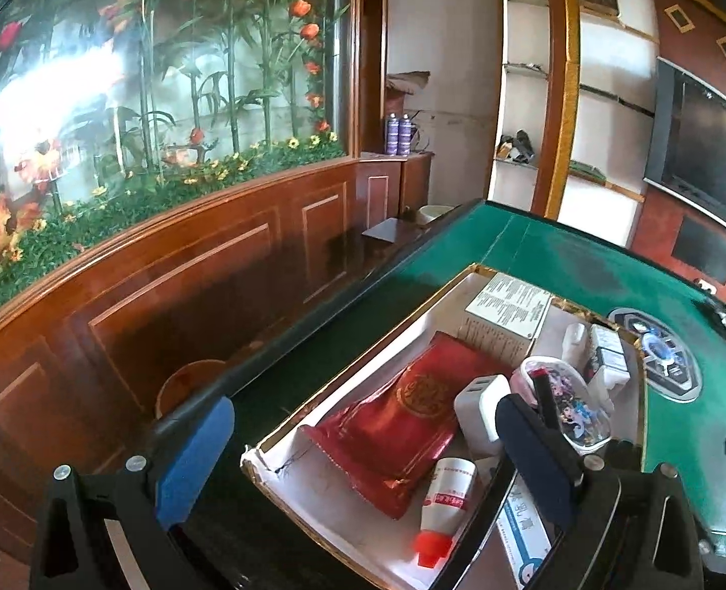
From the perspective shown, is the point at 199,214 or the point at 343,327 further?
the point at 199,214

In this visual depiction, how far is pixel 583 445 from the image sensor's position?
0.156 metres

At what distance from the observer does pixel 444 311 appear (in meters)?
0.299

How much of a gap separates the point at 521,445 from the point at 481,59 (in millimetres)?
1859

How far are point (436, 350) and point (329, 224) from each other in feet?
3.763

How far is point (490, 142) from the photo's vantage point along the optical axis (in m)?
1.298

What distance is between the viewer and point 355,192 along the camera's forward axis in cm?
142.5

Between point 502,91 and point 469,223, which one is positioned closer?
point 469,223

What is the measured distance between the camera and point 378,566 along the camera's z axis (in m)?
0.128

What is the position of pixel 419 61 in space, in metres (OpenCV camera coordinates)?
(0.324, -1.363, 1.413)

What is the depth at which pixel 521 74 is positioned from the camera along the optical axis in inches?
44.69

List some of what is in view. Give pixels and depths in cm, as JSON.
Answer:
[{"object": "cartoon-printed box", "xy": [569, 410], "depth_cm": 18.3}, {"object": "white carton", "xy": [505, 319], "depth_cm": 25.7}, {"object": "gold-rimmed white tray", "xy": [286, 433], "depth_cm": 17.7}, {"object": "wood-panelled wall", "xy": [164, 294], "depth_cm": 75.7}, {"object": "red cap", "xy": [433, 548], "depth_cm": 12.9}, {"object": "red packet", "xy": [402, 430], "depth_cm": 19.1}]

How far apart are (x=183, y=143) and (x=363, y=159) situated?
0.851m

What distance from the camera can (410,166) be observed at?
1.476 metres

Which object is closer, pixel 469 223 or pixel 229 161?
pixel 469 223

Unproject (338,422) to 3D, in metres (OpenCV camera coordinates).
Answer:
(-0.017, 0.088, 0.202)

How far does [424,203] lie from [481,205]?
3.704 ft

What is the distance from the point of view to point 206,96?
0.708 m
